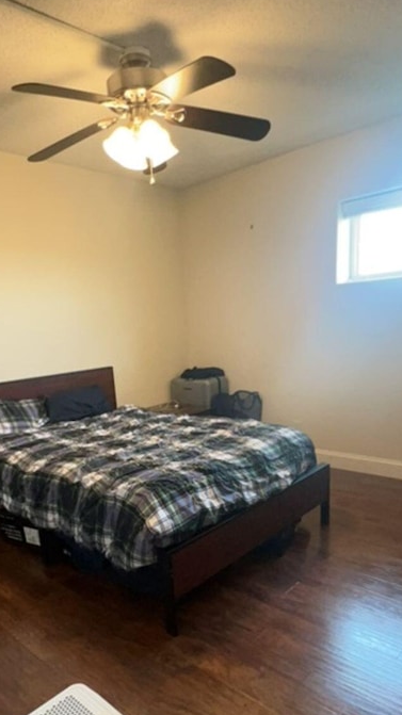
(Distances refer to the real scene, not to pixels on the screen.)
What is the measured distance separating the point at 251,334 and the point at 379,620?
3005mm

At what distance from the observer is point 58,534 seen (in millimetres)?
2287

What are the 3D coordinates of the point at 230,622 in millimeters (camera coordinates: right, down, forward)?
(140, 1210, 1895)

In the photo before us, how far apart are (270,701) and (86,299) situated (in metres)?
3.38

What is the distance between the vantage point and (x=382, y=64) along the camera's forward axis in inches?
112

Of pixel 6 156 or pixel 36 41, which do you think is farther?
pixel 6 156

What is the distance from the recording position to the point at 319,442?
414cm

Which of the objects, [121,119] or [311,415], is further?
[311,415]

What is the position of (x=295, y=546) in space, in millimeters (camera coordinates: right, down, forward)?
(566, 1133, 2585)

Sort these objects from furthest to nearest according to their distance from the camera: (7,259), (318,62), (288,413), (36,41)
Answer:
(288,413), (7,259), (318,62), (36,41)

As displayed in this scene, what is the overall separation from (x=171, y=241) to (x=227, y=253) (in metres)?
0.64

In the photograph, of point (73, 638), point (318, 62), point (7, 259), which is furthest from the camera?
point (7, 259)

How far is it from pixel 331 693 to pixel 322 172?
3648mm

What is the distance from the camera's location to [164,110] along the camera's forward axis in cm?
234

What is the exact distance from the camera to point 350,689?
150 centimetres

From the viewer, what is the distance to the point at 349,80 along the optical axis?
118 inches

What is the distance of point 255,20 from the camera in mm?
2354

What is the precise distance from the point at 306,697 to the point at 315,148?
3.82 metres

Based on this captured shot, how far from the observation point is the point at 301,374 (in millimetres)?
4235

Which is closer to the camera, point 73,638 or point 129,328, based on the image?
point 73,638

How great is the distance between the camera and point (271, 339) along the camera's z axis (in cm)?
442

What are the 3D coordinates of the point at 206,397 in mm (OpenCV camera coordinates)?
(47, 442, 4531)

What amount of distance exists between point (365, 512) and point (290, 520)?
817 millimetres
